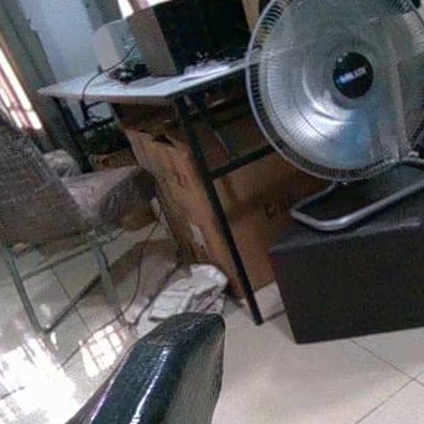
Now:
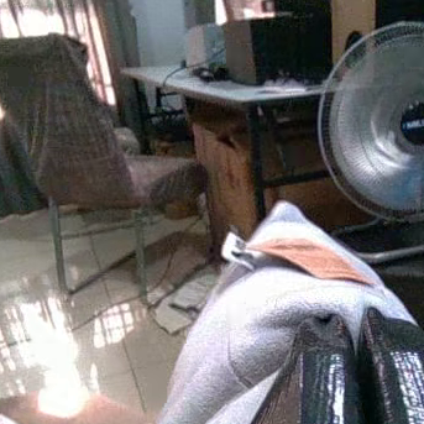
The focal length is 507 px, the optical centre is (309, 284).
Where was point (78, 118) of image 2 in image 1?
[1, 152]
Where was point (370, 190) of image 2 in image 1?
[319, 155]
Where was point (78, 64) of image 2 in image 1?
out of view
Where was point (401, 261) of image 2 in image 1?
[368, 220]
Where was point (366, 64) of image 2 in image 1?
[284, 26]
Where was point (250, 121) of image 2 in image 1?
[181, 113]
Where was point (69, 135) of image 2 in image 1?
out of view
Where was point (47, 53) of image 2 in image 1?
out of view
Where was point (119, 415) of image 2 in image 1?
out of view
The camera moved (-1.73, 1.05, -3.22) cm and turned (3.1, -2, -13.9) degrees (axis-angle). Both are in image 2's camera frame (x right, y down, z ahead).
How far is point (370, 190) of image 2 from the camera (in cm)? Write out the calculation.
In image 1: (319, 155)
Lens distortion: small
Corrected for the turn = (319, 155) rotated by (-3.1, 2, 13.9) degrees = (363, 192)
Shift in x = 363 − 370 = -7 px, too small to triangulate
Estimated depth ≈ 116.8 cm
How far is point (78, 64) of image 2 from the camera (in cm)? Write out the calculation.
In image 1: out of view, so can't triangulate
Estimated depth ≈ 123.1 cm
